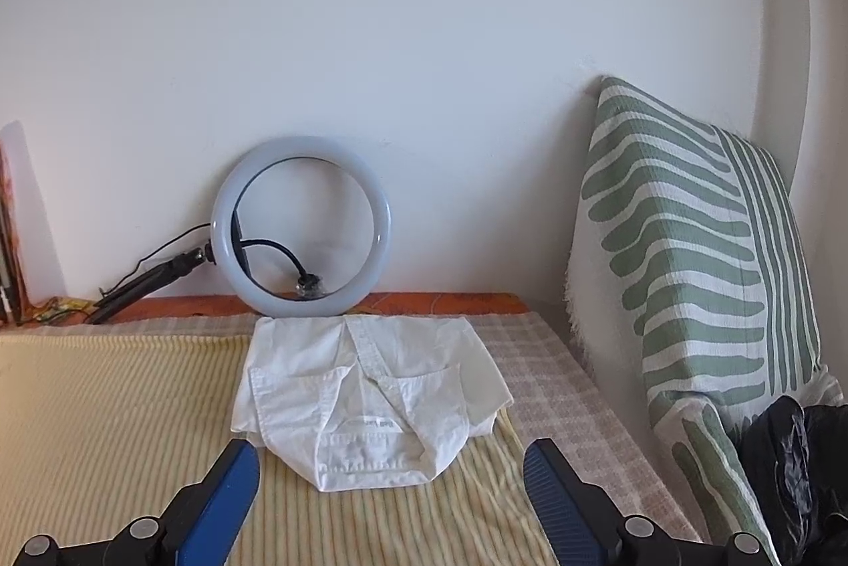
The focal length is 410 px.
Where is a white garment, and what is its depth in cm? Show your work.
Pixel: (360, 401)
Edge pixels: (234, 406), (511, 398)
Apparent size = sqrt((511 - 234)**2 + (406 - 398)**2) = 277 px
True size ~ 25.7 cm
Depth = focal length * true size / apparent size = 410 * 25.7 / 277 = 38.0 cm
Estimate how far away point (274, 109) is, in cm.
47.8
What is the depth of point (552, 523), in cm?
8.7
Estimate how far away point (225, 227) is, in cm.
51.2
